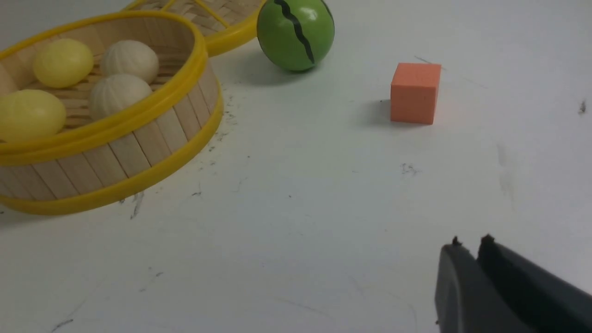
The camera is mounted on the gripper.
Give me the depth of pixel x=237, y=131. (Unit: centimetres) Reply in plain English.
The distance from the camera to pixel x=237, y=131 is 36.9 centimetres.
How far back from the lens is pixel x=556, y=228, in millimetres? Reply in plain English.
Measured from the camera, pixel x=556, y=228 is 252 millimetres away.
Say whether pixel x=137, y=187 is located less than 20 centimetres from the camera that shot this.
Nope.
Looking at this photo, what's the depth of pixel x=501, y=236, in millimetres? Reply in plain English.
Pixel x=501, y=236 appears at a camera distance of 254 millimetres.
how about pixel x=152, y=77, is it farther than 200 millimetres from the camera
Yep.
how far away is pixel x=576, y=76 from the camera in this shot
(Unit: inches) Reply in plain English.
The distance between the lens and pixel x=576, y=76 is 13.8 inches.
